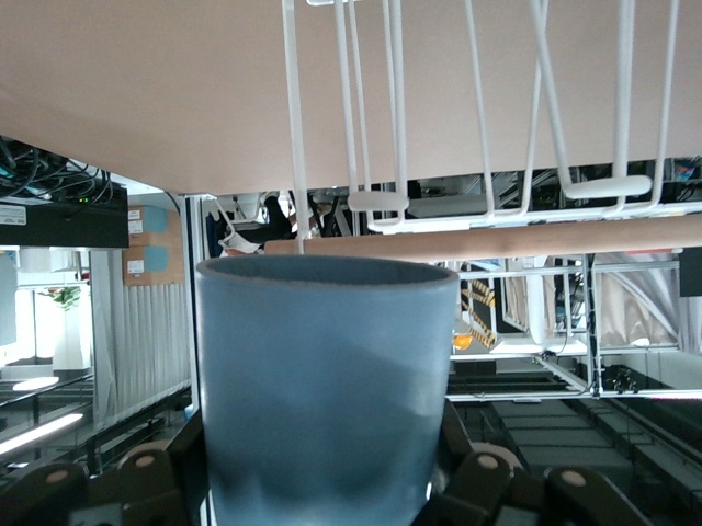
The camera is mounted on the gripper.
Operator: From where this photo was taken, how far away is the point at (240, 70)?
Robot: Approximately 14.6 in.
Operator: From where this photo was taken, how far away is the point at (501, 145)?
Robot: Approximately 25.5 in.
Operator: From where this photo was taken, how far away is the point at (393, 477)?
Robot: Approximately 4.1 in.
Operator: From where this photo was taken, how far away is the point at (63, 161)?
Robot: Approximately 23.6 in.
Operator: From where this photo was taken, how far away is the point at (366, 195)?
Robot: Approximately 7.1 in.
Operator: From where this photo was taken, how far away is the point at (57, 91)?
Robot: Approximately 15.4 in.
